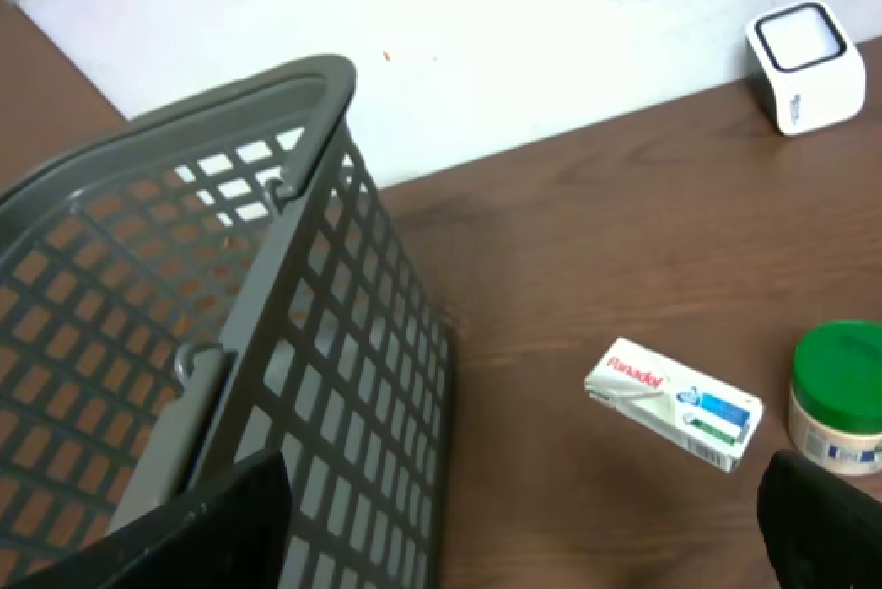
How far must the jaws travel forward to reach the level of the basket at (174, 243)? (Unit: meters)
around 0.337 meters
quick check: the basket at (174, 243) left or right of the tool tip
left
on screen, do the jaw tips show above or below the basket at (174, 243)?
below
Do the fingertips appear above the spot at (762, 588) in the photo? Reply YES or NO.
YES
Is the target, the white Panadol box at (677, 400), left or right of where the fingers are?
right
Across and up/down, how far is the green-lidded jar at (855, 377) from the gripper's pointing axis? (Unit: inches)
right 7.4 inches, down 4.3 inches
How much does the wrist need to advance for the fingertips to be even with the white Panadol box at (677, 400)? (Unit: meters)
around 0.244 meters
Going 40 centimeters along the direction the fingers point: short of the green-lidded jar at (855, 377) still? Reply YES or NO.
NO
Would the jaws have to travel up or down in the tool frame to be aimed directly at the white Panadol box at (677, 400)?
down
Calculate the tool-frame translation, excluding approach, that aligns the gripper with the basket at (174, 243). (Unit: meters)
left 0.283 meters, down 0.091 meters
